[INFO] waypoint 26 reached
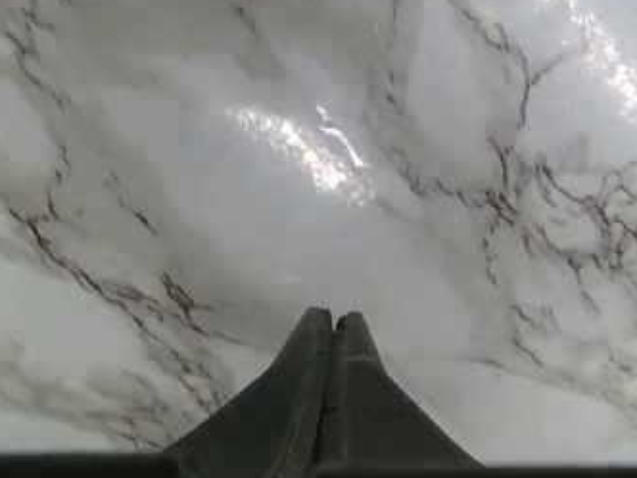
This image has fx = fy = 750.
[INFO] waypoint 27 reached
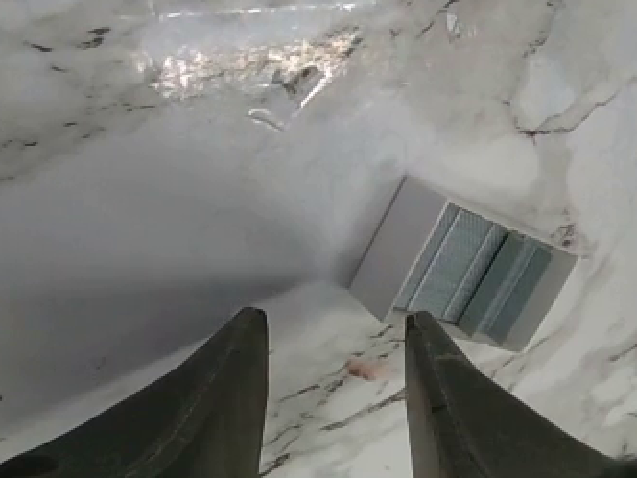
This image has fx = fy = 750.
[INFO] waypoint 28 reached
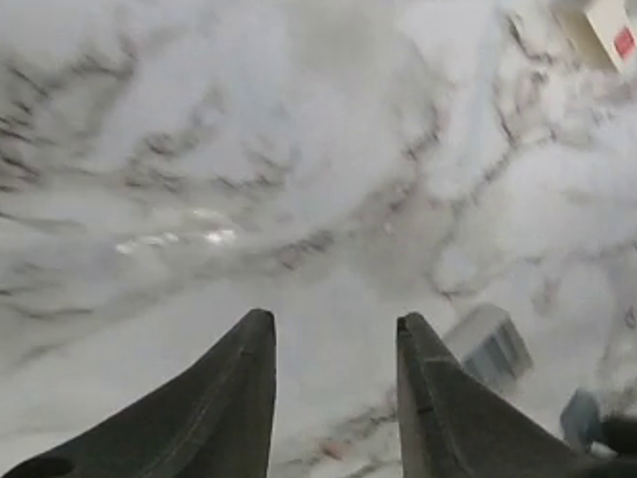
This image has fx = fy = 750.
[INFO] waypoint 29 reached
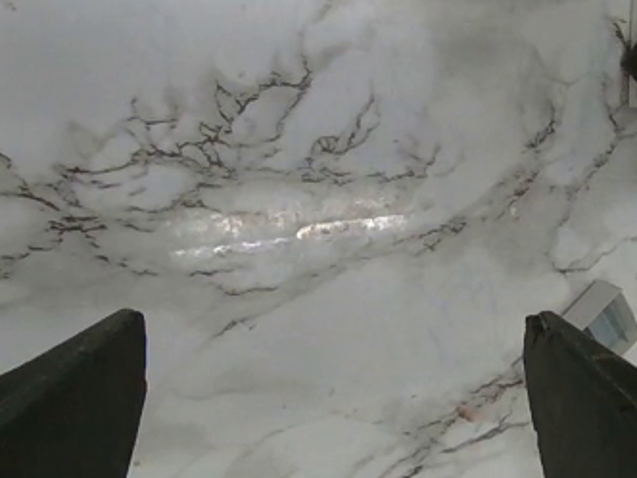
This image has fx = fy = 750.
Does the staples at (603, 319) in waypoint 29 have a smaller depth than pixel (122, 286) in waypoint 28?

no

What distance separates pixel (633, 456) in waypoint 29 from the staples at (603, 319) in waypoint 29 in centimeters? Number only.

24.8

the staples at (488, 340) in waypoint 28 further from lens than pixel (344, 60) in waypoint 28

yes

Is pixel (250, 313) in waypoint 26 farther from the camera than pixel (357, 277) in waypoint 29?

no

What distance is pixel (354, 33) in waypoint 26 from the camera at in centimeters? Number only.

17.5

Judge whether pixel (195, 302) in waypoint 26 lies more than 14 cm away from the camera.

yes

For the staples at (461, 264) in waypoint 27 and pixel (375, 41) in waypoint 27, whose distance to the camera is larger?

staples at (461, 264) in waypoint 27

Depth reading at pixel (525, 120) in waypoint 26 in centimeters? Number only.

19.2

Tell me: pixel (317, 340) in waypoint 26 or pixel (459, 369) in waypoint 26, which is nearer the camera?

pixel (317, 340) in waypoint 26

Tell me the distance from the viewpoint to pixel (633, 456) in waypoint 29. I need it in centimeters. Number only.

8.7

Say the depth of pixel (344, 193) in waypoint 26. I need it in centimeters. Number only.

19.8

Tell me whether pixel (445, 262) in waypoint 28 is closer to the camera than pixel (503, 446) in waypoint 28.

no

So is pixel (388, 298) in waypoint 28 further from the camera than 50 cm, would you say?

no

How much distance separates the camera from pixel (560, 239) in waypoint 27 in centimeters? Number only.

20.2

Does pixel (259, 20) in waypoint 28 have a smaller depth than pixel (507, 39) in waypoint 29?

yes

